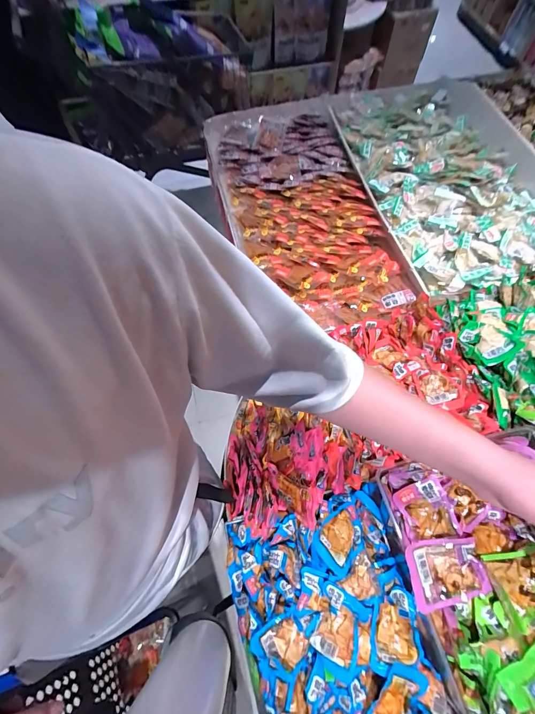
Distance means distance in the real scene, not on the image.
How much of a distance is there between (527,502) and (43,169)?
43.5cm

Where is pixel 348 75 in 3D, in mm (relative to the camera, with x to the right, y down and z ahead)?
(519, -1814, 2136)

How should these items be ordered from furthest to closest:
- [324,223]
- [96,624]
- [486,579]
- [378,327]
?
[324,223], [378,327], [486,579], [96,624]

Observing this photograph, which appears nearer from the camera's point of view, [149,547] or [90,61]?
[149,547]

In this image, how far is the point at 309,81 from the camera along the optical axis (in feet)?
7.158

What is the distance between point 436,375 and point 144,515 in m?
0.519

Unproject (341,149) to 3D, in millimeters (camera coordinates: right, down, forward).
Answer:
(226, -635, 1013)

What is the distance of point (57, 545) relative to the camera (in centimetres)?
24.3

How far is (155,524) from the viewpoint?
1.202 ft

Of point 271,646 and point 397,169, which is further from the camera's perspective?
point 397,169

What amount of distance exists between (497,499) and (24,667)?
0.617 meters

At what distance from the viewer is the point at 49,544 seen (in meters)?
0.236

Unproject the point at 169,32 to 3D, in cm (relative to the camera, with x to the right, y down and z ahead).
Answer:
(-38.8, -128.7, 131.7)

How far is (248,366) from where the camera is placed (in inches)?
13.59

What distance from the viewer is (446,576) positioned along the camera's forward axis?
16.10 inches

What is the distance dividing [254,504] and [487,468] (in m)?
0.352

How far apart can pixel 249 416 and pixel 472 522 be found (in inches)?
14.49

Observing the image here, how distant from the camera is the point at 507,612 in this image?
382mm

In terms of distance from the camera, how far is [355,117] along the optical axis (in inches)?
44.08

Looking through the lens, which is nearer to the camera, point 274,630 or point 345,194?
point 274,630

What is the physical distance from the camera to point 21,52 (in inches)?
44.39

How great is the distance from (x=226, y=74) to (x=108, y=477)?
5.984 ft

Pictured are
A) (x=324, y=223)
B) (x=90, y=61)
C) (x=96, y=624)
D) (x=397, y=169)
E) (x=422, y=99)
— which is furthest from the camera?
(x=90, y=61)
